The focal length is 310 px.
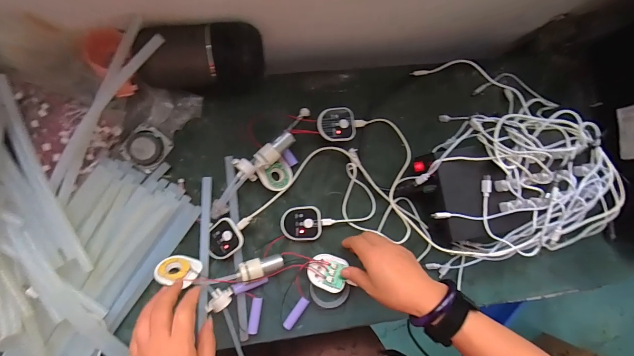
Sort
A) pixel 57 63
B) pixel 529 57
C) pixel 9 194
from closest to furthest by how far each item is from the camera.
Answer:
pixel 9 194
pixel 57 63
pixel 529 57

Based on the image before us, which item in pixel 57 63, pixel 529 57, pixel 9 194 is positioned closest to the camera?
pixel 9 194

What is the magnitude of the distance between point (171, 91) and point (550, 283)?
66.6cm

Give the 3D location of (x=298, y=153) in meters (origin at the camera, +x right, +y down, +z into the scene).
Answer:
(-0.028, -0.037, 0.478)

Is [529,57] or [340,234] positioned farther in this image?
[529,57]

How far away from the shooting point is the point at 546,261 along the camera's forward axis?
0.508 m

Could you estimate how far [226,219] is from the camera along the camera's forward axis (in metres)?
0.450

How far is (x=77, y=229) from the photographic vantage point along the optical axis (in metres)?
0.406

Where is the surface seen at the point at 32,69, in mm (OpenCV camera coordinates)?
(-378, -144, 417)

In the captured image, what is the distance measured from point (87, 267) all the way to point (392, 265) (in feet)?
1.264

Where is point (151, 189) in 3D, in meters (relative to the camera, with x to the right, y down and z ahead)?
(-0.231, 0.017, 0.439)

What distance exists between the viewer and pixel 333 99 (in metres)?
0.494

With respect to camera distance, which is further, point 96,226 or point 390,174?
point 390,174

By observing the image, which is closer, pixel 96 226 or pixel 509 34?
pixel 96 226

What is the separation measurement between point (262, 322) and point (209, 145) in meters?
0.275

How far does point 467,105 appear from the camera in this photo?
52.9cm

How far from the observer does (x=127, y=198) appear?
16.82 inches

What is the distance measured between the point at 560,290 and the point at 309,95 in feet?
1.706

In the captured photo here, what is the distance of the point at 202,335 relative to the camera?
14.39 inches

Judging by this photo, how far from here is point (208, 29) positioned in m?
0.403

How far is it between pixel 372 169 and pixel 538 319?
1.294m

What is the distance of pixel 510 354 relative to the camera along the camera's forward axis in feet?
1.042

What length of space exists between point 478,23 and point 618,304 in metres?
1.379
